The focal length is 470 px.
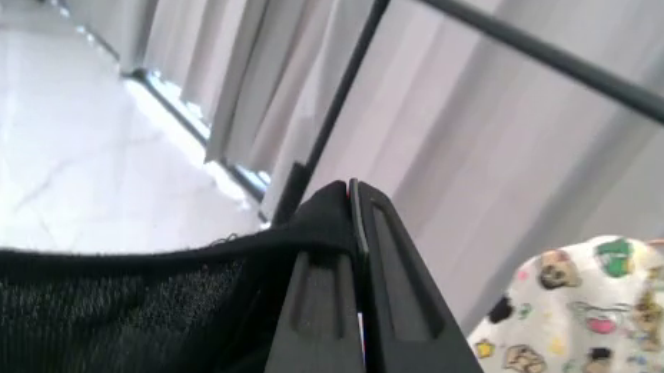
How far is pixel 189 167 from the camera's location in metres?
2.15

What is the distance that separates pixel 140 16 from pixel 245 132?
3.814 feet

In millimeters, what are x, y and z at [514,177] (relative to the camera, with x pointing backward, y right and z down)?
(-1375, 529, -24)

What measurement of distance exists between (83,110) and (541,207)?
209.4 cm

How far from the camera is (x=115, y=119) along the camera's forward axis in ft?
7.50

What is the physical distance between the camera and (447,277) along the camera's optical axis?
5.114 ft

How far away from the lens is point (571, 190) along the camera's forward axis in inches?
50.28

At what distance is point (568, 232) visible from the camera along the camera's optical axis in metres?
1.30

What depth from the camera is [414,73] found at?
1.53 m

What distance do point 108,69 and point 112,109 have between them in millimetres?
501

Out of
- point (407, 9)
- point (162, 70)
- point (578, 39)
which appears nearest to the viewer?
point (578, 39)

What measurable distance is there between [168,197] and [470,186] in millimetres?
1202

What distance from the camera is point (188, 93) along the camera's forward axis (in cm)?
248.5

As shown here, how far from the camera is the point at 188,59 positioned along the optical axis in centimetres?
245.6

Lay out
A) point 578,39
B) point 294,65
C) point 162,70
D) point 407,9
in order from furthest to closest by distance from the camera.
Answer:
point 162,70, point 294,65, point 407,9, point 578,39

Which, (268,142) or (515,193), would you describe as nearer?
(515,193)

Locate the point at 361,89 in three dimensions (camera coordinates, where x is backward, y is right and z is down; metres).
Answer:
(-1.663, 0.100, -0.344)

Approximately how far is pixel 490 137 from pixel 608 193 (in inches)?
13.72

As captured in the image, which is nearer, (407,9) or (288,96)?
(407,9)

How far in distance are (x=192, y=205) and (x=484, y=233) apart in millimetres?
1166

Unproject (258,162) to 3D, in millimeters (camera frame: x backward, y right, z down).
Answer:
(-2079, -336, -110)

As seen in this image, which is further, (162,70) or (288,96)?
(162,70)

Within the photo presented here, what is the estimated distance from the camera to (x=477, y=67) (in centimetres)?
139.0
